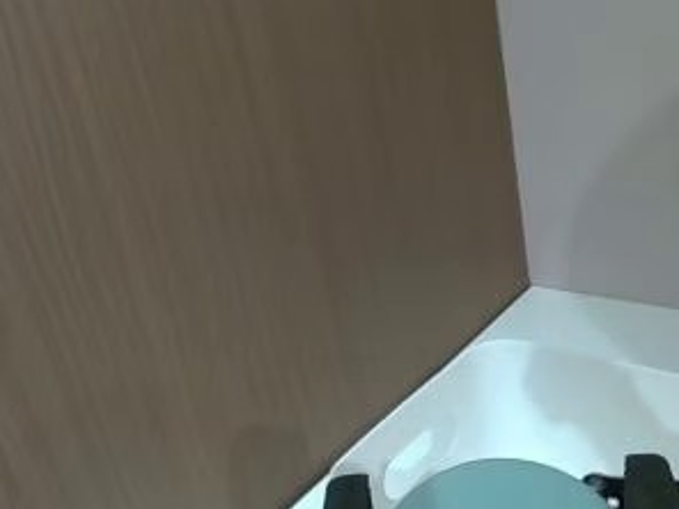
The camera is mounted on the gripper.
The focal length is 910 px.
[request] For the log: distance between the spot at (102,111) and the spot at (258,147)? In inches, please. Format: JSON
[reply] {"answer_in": 4.9}
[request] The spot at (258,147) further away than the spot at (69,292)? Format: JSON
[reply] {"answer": true}
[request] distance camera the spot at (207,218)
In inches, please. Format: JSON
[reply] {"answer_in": 24.2}
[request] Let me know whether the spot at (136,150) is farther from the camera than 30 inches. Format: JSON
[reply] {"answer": false}
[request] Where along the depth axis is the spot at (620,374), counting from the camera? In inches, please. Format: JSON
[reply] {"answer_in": 23.5}
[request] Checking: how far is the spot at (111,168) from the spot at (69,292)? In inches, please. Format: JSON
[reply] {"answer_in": 3.0}
